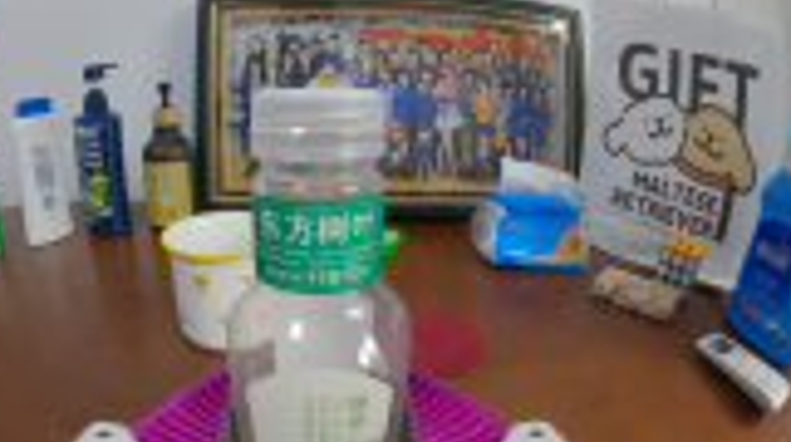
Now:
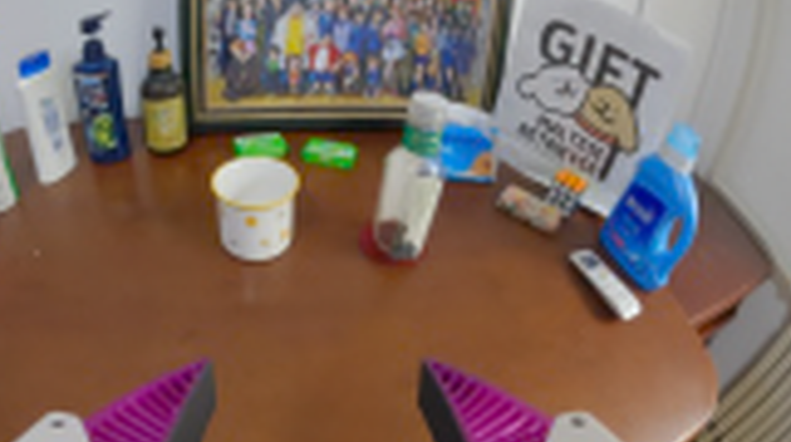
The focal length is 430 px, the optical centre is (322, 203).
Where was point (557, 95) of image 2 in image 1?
[651, 141]
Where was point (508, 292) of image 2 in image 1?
[614, 405]
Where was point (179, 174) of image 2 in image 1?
hidden
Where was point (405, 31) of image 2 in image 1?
[461, 94]
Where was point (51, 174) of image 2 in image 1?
[41, 235]
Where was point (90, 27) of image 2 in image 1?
[94, 75]
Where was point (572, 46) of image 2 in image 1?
[656, 71]
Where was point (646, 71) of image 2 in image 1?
[742, 72]
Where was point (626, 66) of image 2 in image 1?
[720, 74]
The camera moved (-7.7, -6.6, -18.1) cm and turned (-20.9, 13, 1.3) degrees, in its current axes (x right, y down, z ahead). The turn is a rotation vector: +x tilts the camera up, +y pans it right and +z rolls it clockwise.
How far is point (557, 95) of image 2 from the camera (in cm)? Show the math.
Same point in image 1: (651, 141)
Lens distortion: too large to triangulate
Depth ≈ 61.4 cm
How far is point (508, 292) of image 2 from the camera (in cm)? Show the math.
Same point in image 1: (614, 405)
Lens distortion: too large to triangulate
Depth ≈ 48.7 cm
